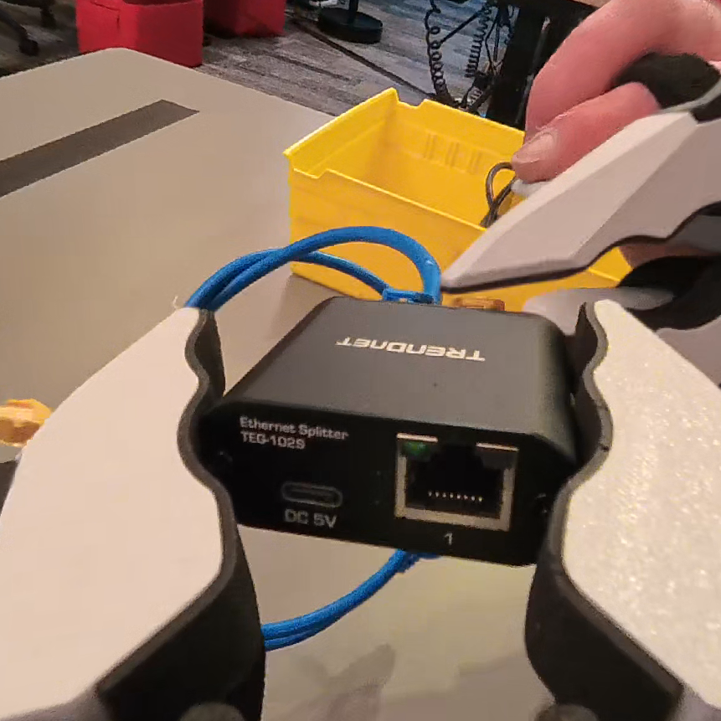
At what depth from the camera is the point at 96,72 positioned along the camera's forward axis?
2.683ft

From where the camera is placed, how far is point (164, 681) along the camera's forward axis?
67 mm

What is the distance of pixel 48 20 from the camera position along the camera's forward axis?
301.6 centimetres

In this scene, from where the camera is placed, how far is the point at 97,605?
71 mm

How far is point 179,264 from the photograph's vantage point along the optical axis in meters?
0.538

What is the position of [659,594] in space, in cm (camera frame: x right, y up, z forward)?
(3.1, -2.4, 6.8)

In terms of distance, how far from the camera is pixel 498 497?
0.091 metres

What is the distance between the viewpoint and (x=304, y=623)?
12.14 inches

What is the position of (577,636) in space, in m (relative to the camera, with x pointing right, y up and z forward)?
(0.022, -0.028, 0.068)

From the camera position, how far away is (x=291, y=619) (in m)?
0.324

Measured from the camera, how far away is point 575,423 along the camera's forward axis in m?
0.100
